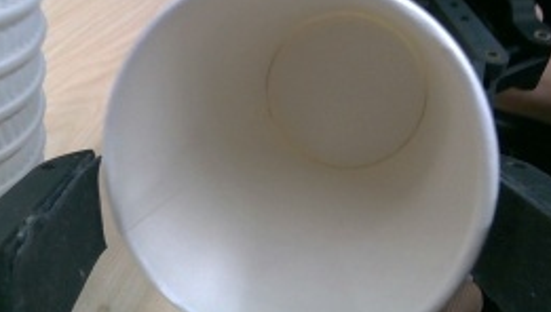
Pixel (505, 51) appears at a camera distance of 6.4 inches.
Pixel (134, 1) is at a depth of 18.6 inches.
The estimated distance from pixel (482, 13) to pixel (505, 51) is 1.0 inches.
